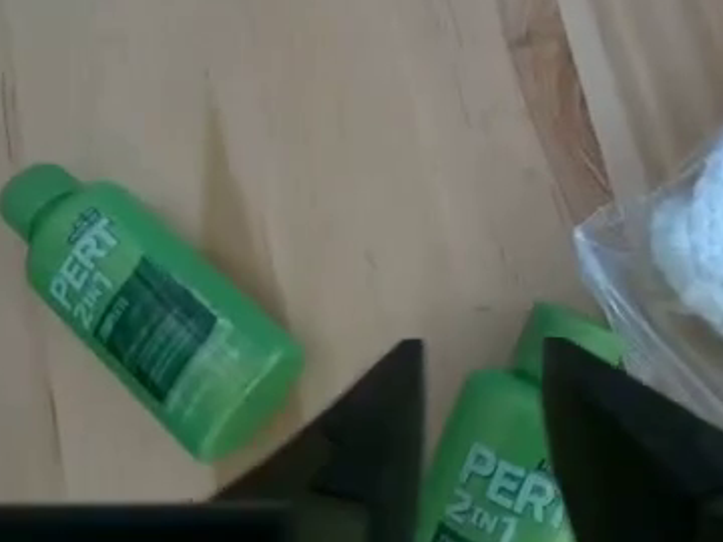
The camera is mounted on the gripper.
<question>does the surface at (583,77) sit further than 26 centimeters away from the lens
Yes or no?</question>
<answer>No</answer>
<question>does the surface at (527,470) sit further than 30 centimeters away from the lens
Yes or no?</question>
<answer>No</answer>
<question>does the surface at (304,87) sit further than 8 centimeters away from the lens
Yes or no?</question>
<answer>Yes</answer>
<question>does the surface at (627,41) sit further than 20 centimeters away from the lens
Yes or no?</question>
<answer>No</answer>
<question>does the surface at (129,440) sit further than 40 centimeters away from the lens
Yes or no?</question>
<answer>No</answer>
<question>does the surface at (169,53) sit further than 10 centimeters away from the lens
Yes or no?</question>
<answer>Yes</answer>
